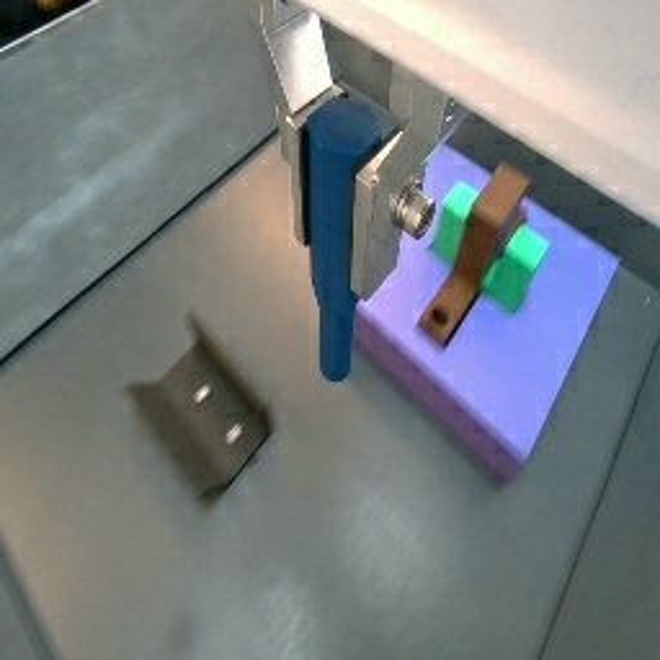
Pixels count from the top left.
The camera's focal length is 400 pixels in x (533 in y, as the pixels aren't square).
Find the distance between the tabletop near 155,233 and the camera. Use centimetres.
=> 53.3 centimetres
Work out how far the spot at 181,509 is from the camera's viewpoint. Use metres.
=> 0.382 metres
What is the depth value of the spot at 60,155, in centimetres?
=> 47.3 centimetres
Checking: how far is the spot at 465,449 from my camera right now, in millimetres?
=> 405 millimetres
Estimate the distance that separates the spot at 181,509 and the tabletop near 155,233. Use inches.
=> 11.2 inches
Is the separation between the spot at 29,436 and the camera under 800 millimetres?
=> Yep
